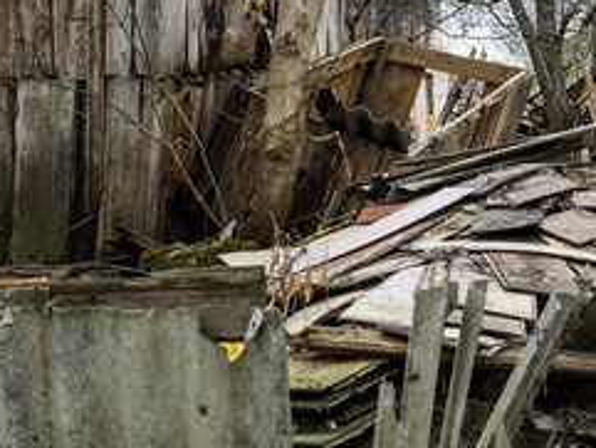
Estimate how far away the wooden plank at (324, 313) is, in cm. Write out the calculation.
Endpoints: (287, 335), (362, 290)
Physical size ≈ 40.8 cm
Size in the image = √((362 - 287)² + (335 - 290)²) = 87 px
Focal length ≈ 960 px
Depth = focal length × physical size / size in the image = 960 × 40.8 / 87 = 450.2 cm
